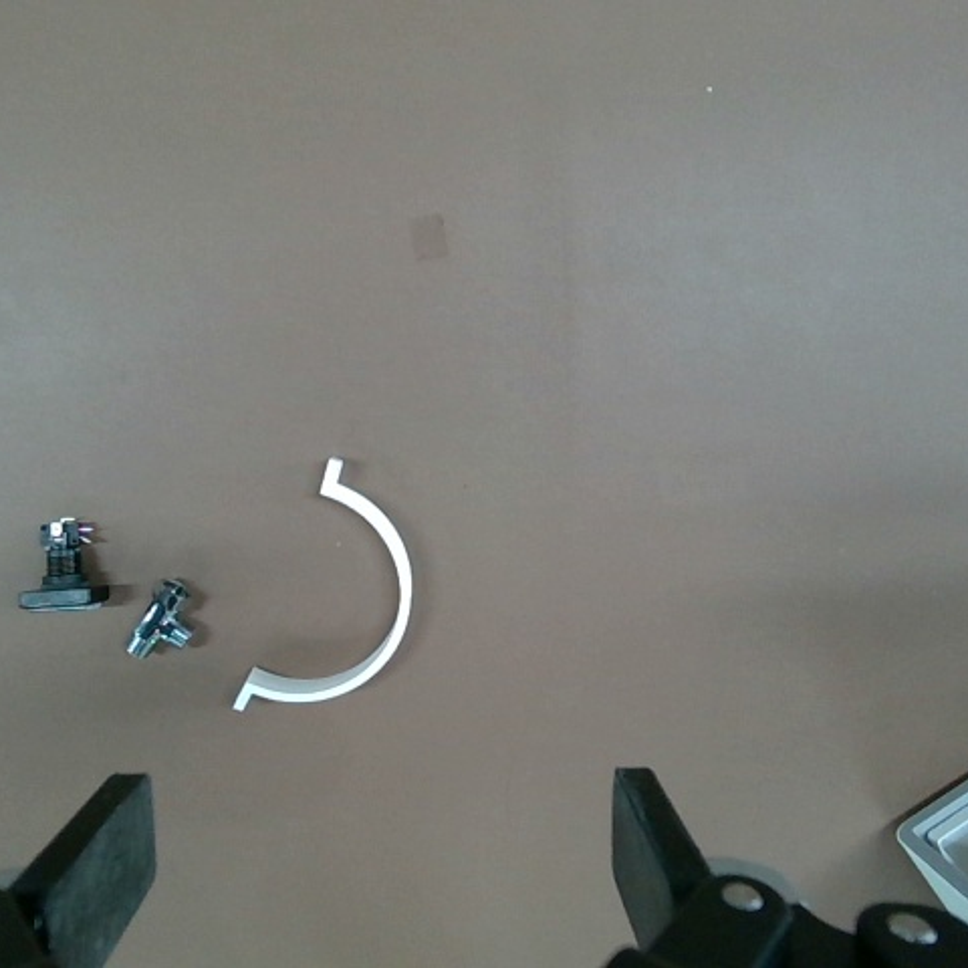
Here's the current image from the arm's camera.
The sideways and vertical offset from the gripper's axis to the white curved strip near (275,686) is 11 cm left and 11 cm down.
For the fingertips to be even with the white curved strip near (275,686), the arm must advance 39 cm.
